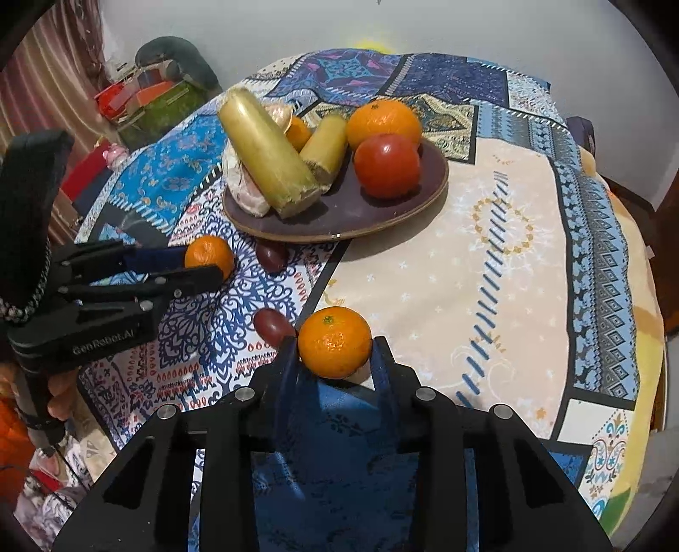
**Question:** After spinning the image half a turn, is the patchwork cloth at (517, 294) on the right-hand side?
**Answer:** No.

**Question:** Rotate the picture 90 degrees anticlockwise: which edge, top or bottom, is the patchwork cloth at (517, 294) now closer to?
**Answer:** Top.

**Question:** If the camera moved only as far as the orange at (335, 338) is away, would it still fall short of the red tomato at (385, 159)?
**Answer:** Yes.

